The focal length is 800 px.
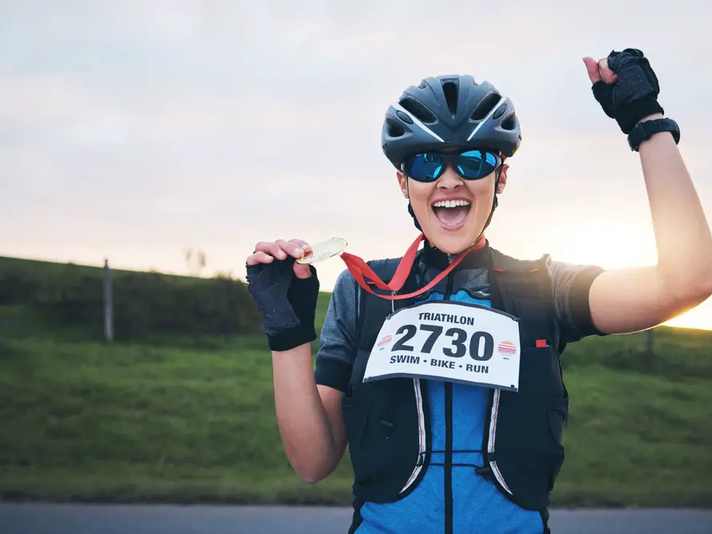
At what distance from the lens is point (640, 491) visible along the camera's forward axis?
8647mm

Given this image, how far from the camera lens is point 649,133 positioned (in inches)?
74.4

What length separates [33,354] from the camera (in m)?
12.0

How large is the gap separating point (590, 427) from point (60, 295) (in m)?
9.13

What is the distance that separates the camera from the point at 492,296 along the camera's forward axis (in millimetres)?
2236

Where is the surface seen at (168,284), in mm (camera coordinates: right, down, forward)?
(-3247, 305, 13751)

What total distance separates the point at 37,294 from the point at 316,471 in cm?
1314

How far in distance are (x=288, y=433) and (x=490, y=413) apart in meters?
0.56

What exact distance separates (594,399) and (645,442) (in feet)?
3.73

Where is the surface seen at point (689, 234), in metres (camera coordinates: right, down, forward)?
(0.75, -0.07, 1.79)

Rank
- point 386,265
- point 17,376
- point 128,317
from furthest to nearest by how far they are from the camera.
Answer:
point 128,317
point 17,376
point 386,265

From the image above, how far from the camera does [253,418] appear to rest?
10214 millimetres

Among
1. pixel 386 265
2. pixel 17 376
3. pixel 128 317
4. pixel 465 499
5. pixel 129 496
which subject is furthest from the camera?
pixel 128 317

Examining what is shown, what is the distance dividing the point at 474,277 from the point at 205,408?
858cm

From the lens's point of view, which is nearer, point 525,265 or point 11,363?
point 525,265

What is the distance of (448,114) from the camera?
2.30m

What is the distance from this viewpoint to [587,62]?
6.80 ft

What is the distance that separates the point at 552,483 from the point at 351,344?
2.20 ft

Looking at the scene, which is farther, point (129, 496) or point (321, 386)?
point (129, 496)

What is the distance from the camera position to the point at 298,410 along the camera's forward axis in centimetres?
217

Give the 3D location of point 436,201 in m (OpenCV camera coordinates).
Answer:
(0.23, -0.19, 2.27)

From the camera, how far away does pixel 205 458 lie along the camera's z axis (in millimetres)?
9148

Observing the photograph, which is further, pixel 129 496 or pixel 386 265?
pixel 129 496
